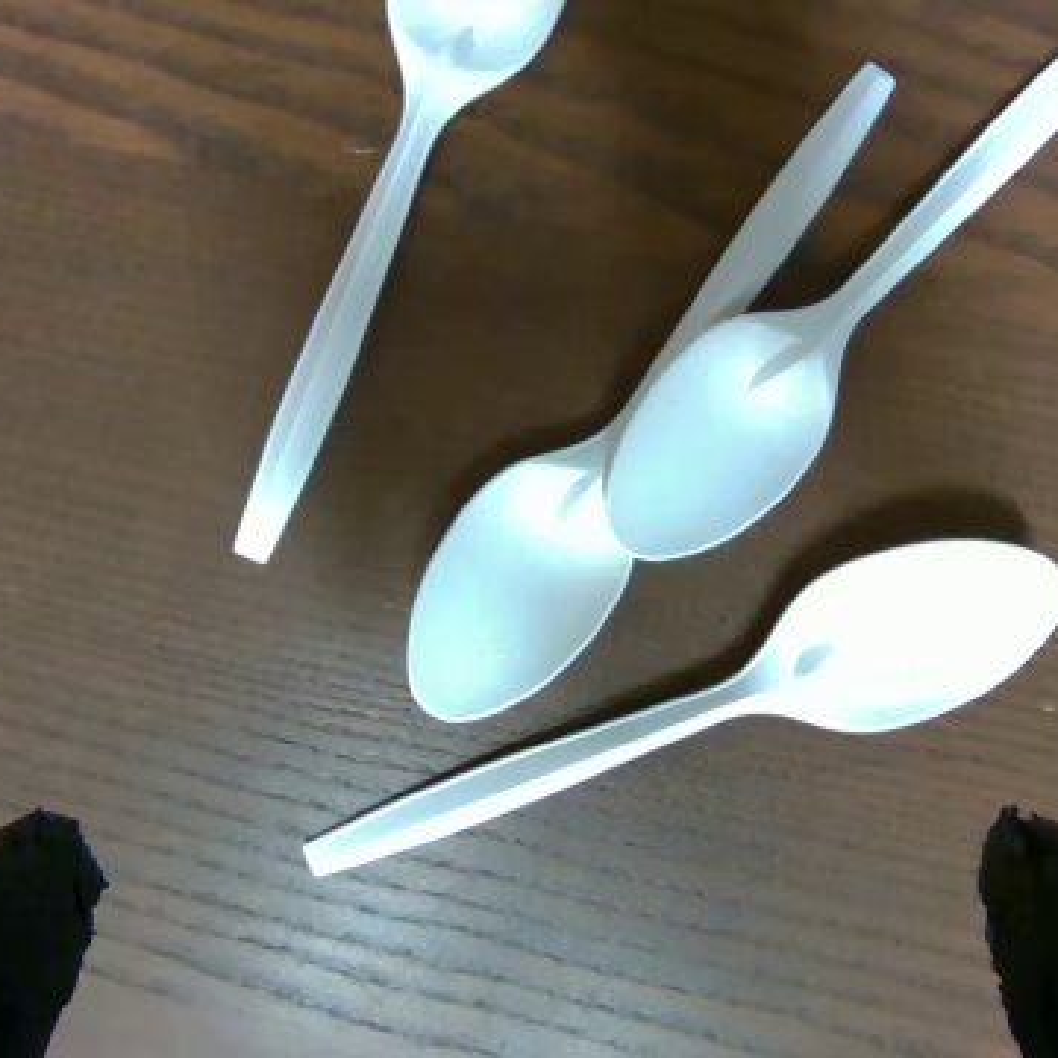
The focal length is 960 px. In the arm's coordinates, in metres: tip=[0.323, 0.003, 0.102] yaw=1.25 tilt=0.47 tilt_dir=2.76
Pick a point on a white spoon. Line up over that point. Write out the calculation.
White spoon: at (915, 627)
Going straight down, the gripper lands at: (507, 705)
Gap right in the picture ≈ 0.083 m
Gap up in the picture ≈ 0.016 m
Picture right, in the arm's axes = (cos(yaw), sin(yaw)) = (cos(1.25), sin(1.25)) = (0.315, 0.949)
Picture up, in the arm's axes = (-sin(yaw), cos(yaw)) = (-0.949, 0.315)
Move = gap right × picture right + gap up × picture up = 0.083 × (0.315, 0.949) + 0.016 × (-0.949, 0.315) = (0.011, 0.084) m
Target = tip + move = (0.323, 0.003) + (0.011, 0.084) = (0.334, 0.087) m
Distance to move = √(0.011² + 0.084²) = 0.085 m
Already lined up (within 0.02 m)? 0.085 ≥ 0.02, so no
